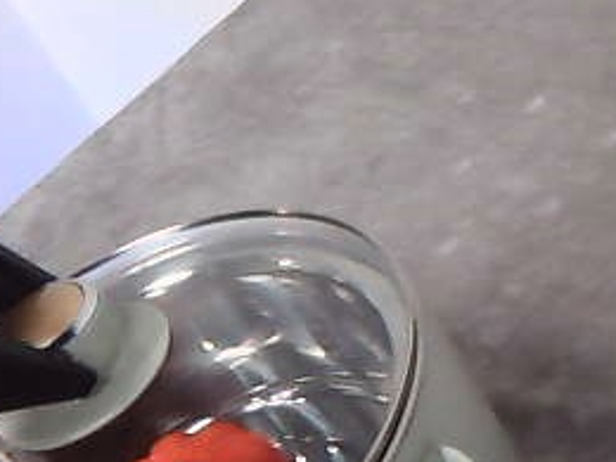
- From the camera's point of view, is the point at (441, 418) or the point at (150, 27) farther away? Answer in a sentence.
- The point at (150, 27) is the more distant one.
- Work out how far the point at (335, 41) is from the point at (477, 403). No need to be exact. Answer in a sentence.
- It's about 57 cm.
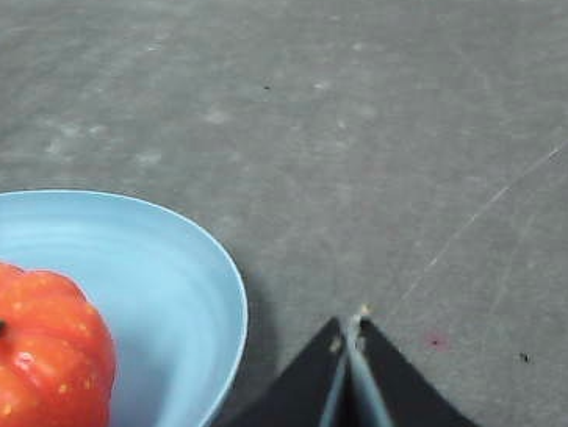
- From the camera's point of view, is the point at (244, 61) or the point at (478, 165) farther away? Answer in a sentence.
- The point at (244, 61) is the more distant one.
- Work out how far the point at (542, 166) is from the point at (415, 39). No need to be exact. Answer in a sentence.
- It's about 22 cm.
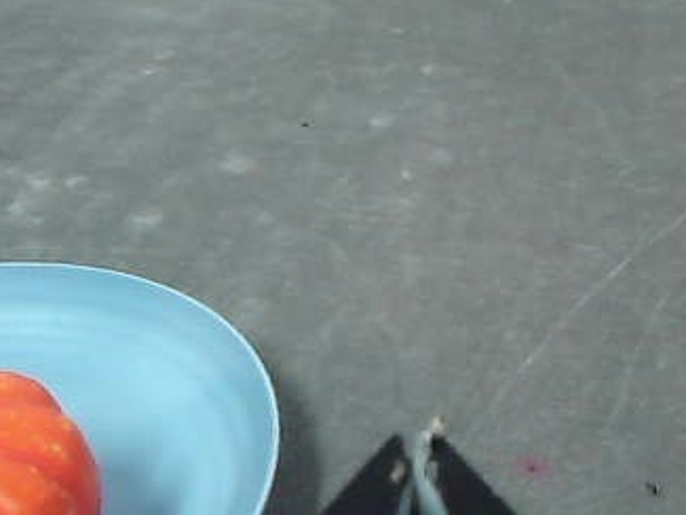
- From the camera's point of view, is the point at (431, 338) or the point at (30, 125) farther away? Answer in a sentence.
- The point at (30, 125) is the more distant one.
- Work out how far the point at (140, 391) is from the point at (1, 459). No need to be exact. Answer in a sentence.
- It's about 10 cm.
